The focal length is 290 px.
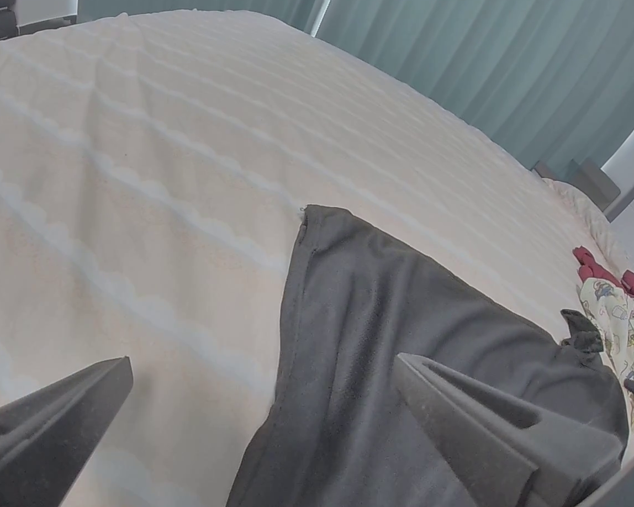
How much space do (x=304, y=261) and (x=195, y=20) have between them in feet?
2.401

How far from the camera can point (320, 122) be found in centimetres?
39.7

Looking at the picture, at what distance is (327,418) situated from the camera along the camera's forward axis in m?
0.154

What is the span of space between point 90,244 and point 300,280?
0.141 m

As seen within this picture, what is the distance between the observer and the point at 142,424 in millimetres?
110

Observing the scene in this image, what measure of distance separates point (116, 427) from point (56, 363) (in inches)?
1.73

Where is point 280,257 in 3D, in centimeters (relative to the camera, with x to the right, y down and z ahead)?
(-2.7, 0.3, 21.2)

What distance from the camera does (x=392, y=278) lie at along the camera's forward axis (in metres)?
0.245

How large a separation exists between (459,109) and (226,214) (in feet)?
4.962

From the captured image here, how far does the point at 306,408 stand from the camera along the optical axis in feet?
0.498

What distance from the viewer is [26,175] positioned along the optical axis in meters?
0.139

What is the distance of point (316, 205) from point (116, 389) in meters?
0.213

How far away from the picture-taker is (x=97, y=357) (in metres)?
0.115

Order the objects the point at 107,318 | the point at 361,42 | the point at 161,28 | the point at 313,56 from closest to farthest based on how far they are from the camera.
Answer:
the point at 107,318
the point at 161,28
the point at 313,56
the point at 361,42

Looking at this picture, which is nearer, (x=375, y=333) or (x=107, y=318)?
(x=107, y=318)

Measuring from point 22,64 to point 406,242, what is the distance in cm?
52.6

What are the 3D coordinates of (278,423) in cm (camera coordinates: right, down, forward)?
(-1.7, 9.0, 14.0)

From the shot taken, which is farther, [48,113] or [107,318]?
[48,113]

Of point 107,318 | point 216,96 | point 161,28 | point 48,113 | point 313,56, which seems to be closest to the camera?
point 107,318

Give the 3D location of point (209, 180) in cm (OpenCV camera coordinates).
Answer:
(-9.0, -6.1, 22.4)

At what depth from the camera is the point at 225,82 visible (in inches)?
14.06

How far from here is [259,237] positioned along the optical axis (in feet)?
0.703

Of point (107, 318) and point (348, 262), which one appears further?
point (348, 262)
